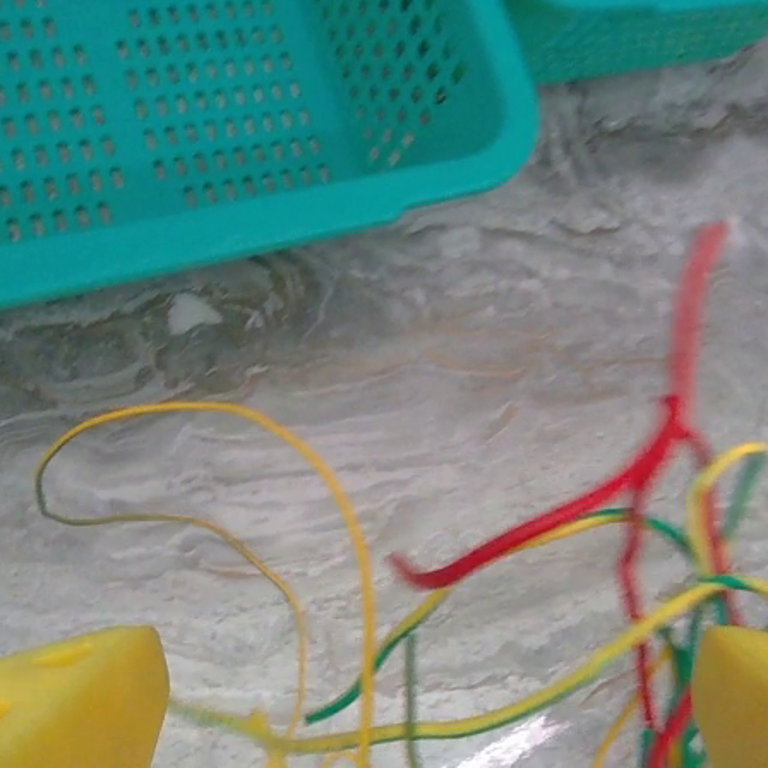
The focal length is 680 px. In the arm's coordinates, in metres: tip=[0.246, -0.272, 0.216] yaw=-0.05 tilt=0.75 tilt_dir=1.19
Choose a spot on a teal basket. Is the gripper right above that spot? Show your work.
Teal basket: pixel (62, 146)
Spot straight below the gripper: (293, 612)
Error right in the image ≈ -0.109 m
Error up in the image ≈ 0.196 m
Image right, in the arm's axes = (cos(yaw), sin(yaw)) = (cos(-0.05), sin(-0.05)) = (0.999, -0.050)
Image up, in the arm's axes = (-sin(yaw), cos(yaw)) = (0.050, 0.999)
Move = error right * image right + error up * image up = -0.109 * (0.999, -0.050) + 0.196 * (0.050, 0.999) = (-0.099, 0.201) m
New position = tip + move = (0.246, -0.272) + (-0.099, 0.201) = (0.147, -0.071) m
Length of the move = sqrt((-0.099)^2 + 0.201^2) = 0.224 m
Lined up (within 0.02 m)? 0.224 >= 0.02, so no
